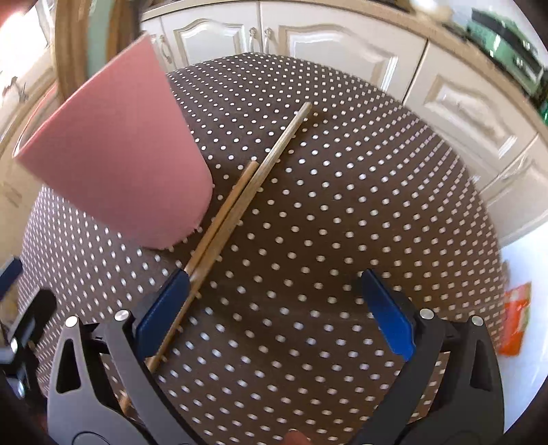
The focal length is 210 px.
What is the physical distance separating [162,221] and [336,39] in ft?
1.743

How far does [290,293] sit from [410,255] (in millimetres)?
84

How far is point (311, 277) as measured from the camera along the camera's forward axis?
0.384ft

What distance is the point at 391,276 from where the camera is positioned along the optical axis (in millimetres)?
114

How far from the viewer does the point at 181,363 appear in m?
0.094

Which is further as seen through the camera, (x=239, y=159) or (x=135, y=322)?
(x=239, y=159)

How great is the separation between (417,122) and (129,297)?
0.301 meters

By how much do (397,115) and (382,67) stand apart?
1.125 feet

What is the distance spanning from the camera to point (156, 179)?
0.268 ft

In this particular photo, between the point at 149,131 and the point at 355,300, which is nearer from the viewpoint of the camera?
the point at 149,131

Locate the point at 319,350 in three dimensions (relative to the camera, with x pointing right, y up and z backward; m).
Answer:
(0.025, -0.079, -0.099)

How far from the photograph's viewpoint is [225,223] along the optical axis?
12.9cm

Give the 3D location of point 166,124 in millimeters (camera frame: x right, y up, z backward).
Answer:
(-45, 36, -74)

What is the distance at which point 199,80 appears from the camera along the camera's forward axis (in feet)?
0.682

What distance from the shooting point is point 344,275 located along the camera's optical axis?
0.117 m

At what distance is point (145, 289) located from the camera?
114 millimetres

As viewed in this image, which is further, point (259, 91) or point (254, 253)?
point (259, 91)

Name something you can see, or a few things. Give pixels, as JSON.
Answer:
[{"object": "orange packet", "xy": [517, 314]}]
